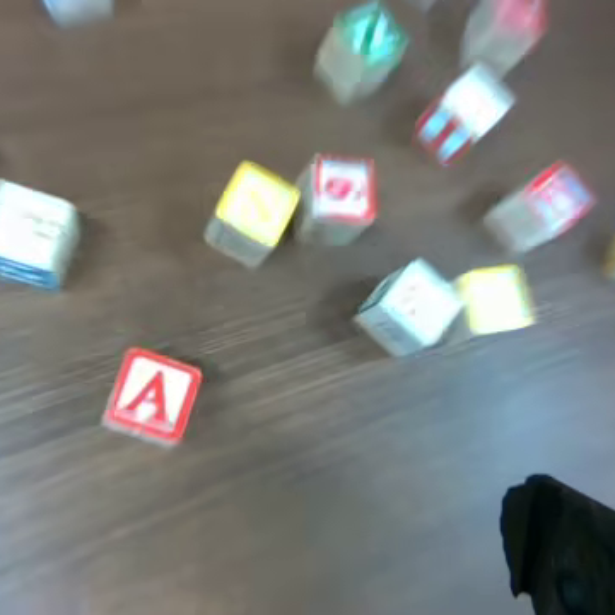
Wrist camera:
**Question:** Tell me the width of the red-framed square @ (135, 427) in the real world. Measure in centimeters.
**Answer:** 3.4 centimeters.

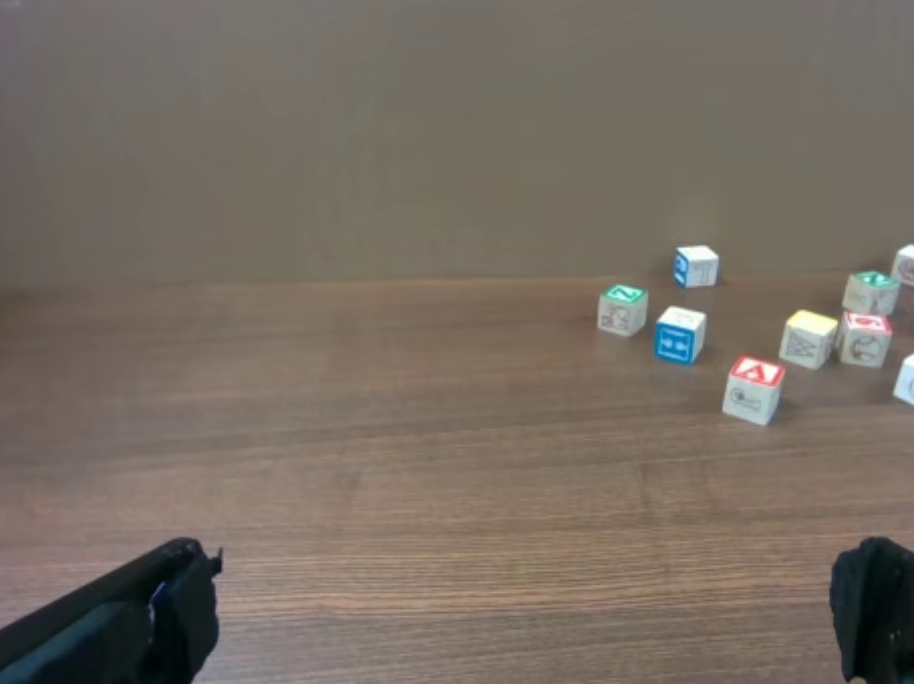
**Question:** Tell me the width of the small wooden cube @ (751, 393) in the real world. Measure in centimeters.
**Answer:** 3.4 centimeters.

